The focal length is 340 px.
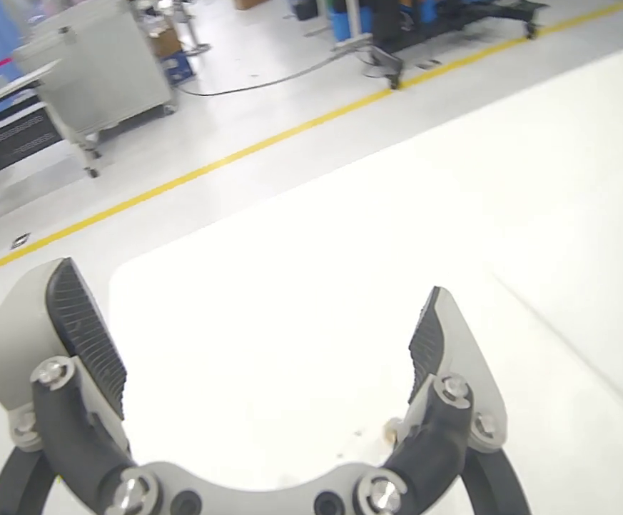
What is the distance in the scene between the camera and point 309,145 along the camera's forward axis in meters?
1.974

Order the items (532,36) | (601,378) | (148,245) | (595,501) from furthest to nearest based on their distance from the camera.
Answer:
1. (532,36)
2. (148,245)
3. (601,378)
4. (595,501)

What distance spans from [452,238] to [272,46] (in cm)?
369.5

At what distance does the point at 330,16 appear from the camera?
3.007 meters

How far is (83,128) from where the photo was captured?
264.3 centimetres

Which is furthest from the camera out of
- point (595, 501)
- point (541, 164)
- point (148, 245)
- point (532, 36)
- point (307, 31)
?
point (307, 31)

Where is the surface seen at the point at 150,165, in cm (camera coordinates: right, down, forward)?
(-111.9, -65.0, 227.6)

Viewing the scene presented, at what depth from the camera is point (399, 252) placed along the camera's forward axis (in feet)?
1.320

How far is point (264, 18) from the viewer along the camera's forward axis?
4289 millimetres

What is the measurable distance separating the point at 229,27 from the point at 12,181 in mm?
3346

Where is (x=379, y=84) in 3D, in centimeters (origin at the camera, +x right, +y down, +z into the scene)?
(43.3, -111.2, 229.3)

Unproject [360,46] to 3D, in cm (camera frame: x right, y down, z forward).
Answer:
(39.1, -168.4, 282.4)

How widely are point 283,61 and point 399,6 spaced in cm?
120.8

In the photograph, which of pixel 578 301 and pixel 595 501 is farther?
pixel 578 301

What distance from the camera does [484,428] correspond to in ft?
0.278

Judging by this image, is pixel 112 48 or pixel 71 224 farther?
pixel 112 48

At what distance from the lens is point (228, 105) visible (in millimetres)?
2663

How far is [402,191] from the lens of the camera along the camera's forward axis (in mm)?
471

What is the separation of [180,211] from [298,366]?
1.691 m

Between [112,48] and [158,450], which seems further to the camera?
[112,48]

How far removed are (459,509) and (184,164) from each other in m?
2.284

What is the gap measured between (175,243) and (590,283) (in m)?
0.482

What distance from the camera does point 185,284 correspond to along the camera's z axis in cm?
42.5
